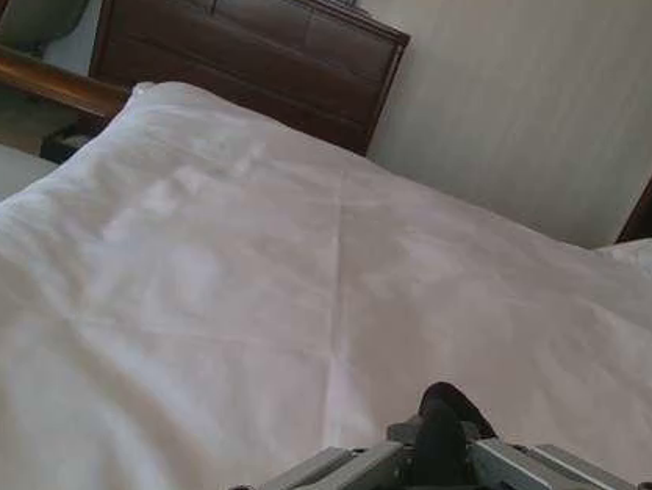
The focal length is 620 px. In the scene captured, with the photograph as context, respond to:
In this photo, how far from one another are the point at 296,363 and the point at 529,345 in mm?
299

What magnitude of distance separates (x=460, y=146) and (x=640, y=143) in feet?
3.191

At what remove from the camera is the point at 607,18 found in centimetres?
293.7

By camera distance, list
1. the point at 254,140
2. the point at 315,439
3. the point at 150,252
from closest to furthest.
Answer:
the point at 315,439 → the point at 150,252 → the point at 254,140

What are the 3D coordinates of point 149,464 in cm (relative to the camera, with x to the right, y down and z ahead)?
(-9.0, 11.2, 31.9)

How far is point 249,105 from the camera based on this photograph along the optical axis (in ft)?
8.505

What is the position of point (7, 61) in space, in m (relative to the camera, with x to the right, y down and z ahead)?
(-0.542, -0.310, 1.142)

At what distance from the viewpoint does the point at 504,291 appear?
73.8cm

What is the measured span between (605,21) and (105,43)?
2.257m

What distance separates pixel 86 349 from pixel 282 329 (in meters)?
0.139

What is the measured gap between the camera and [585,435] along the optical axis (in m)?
0.490

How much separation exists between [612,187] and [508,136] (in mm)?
660

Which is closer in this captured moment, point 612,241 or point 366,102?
point 366,102

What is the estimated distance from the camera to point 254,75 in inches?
100.66

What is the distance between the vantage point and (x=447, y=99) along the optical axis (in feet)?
10.058

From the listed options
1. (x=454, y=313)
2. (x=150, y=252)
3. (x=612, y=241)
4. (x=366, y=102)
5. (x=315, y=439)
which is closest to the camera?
(x=315, y=439)

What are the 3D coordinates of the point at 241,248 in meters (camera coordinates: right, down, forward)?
(-0.078, 0.004, 0.598)

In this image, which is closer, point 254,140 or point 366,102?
point 254,140

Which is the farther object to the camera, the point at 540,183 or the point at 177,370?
the point at 540,183

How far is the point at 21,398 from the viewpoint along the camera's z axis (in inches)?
13.36

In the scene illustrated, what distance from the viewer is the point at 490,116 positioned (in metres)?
3.096

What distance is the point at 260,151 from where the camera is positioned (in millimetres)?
939

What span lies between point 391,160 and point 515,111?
0.669 m
